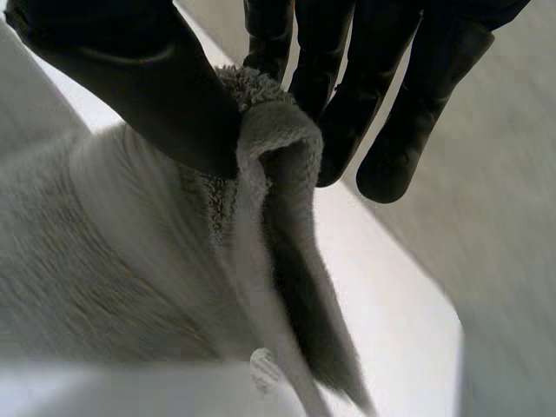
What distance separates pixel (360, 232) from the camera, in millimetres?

556 millimetres

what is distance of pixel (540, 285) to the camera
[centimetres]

52.2 centimetres

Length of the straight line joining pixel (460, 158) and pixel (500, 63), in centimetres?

14.0 centimetres

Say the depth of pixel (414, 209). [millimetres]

588 millimetres

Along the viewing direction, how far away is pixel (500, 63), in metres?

0.476 metres

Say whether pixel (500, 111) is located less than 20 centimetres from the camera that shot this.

nope

